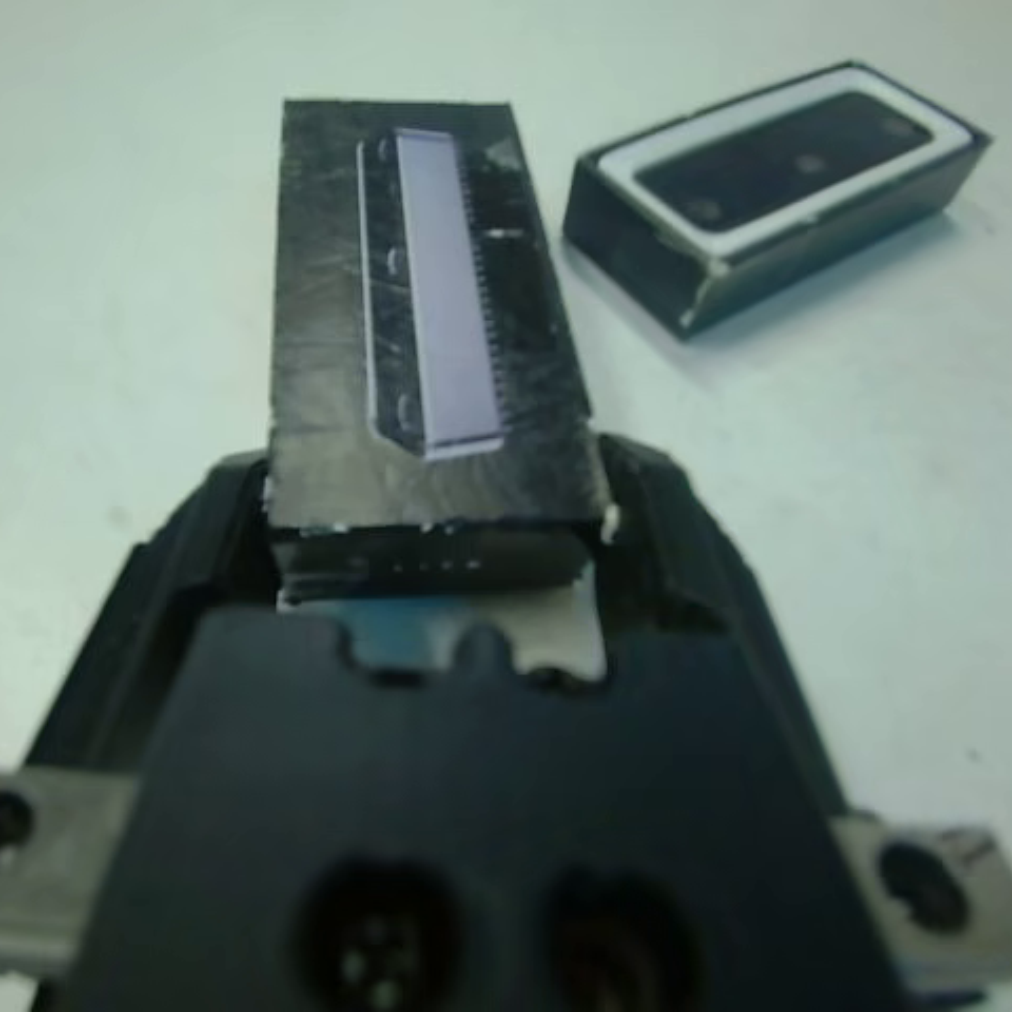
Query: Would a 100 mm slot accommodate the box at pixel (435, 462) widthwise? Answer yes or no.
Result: Yes
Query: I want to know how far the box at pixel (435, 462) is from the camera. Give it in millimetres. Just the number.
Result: 94
